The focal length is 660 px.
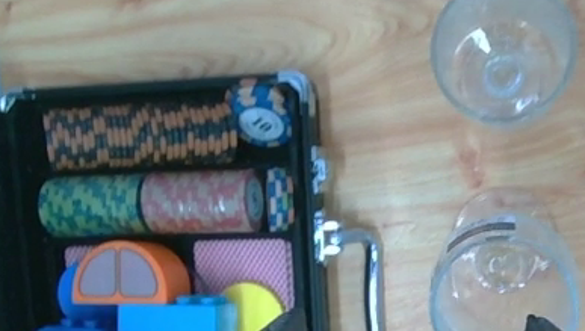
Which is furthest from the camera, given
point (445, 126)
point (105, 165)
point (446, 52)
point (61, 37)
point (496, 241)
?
point (61, 37)

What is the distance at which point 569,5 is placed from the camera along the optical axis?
395mm

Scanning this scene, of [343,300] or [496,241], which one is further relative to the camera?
[343,300]

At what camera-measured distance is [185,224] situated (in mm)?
426

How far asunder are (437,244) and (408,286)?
34mm

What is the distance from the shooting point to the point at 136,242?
452mm

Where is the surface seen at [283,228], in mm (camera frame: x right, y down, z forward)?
(-4, 40, 416)

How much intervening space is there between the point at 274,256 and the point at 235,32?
0.151m

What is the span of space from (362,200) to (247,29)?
0.136 metres

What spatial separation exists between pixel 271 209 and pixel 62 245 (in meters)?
0.155

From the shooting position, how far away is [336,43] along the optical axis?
44.0 centimetres

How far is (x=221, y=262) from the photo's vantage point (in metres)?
0.440

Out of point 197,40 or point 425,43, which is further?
point 197,40

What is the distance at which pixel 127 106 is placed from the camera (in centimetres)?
45.0

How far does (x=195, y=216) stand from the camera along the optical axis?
0.419m

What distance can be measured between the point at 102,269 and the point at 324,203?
0.143m

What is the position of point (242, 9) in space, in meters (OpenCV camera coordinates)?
(-0.030, -0.101, 0.460)

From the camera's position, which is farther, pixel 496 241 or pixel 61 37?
pixel 61 37

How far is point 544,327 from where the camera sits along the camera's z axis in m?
0.123

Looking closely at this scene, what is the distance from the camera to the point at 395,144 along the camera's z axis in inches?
16.83

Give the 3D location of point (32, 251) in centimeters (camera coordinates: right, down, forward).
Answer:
(-16.8, 5.9, 46.5)

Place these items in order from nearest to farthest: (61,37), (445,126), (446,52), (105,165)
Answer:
(446,52) < (445,126) < (105,165) < (61,37)

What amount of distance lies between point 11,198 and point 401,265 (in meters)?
0.257
